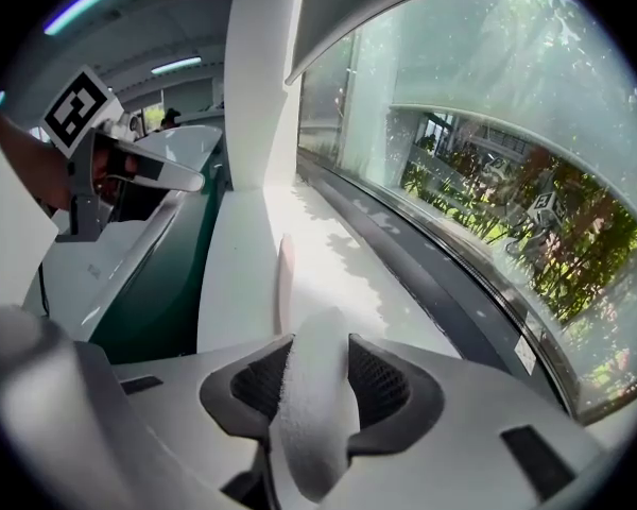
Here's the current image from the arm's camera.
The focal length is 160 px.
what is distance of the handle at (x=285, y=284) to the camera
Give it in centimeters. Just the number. 21.1
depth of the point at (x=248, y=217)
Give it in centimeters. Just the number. 33.7
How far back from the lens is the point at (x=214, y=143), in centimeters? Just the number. 44.1
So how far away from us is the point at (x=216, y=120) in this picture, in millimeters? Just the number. 887
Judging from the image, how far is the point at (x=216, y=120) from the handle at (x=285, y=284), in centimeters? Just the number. 146.3
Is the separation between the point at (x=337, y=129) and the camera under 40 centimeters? Nope.
